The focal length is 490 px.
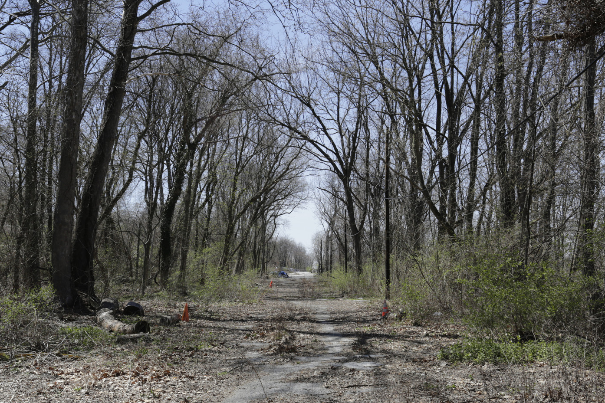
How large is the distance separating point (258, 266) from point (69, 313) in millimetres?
45176

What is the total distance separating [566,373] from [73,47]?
1213cm

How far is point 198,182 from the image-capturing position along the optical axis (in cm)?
2550

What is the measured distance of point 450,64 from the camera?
50.6 feet

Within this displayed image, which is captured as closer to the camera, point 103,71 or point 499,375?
point 499,375

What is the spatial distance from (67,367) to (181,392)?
89.5 inches

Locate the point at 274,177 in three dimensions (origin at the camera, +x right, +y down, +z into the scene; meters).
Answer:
(-2.03, -1.67, 34.74)

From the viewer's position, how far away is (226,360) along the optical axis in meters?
8.77

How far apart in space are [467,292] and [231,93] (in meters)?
9.59

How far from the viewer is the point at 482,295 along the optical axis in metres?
9.79

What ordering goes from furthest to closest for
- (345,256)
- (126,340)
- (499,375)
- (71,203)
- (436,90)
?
(345,256) > (436,90) > (71,203) > (126,340) > (499,375)

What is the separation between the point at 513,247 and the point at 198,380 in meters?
7.33

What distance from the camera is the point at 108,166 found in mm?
12896

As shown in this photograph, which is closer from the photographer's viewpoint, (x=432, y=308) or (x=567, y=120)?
(x=567, y=120)

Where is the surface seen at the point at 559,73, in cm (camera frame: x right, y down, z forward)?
(514, -255, 1037)

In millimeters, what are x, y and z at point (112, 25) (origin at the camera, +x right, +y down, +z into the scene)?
(-5036, -4632, 13052)

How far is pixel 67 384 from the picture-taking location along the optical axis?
21.6 feet

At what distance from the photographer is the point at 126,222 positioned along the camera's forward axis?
30.4 m

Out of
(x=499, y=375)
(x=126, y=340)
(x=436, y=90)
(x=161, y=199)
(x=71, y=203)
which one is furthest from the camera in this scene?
(x=161, y=199)

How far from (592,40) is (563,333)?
4887 millimetres

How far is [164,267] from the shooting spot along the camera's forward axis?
20.6 metres

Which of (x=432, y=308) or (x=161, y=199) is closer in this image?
(x=432, y=308)

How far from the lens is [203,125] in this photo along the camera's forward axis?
22.3 metres
